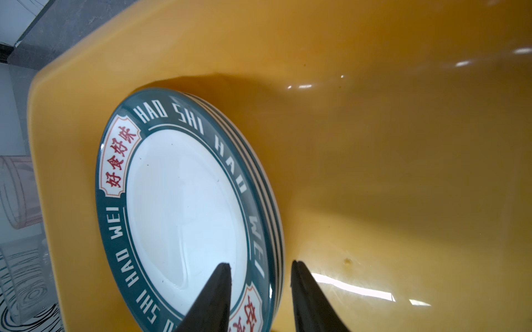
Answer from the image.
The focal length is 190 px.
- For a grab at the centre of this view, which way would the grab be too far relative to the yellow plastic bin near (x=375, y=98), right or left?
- left
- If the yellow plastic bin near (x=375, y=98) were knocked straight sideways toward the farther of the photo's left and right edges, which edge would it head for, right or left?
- left
